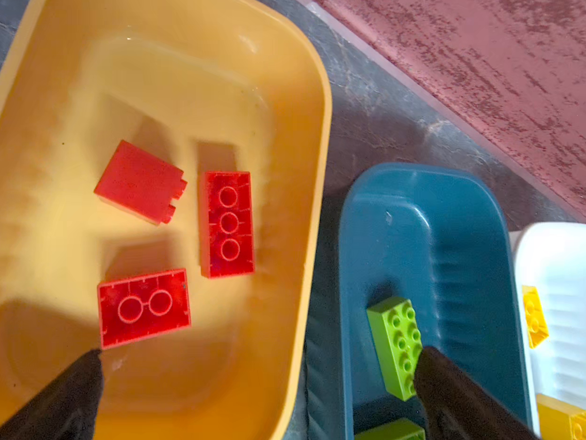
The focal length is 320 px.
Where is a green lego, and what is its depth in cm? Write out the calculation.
Location: (393, 319)
Edges: (377, 354), (421, 343)
Apparent size = √((421 - 377)² + (354 - 343)²) = 45 px
Real size ≈ 3.6 cm
Depth = focal length · real size / apparent size = 320 · 3.6 / 45 = 25.6 cm
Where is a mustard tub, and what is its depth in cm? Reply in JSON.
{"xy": [148, 58], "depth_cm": 22.1}
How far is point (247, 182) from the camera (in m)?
0.22
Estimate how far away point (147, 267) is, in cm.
20.4
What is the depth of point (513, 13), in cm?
26.0
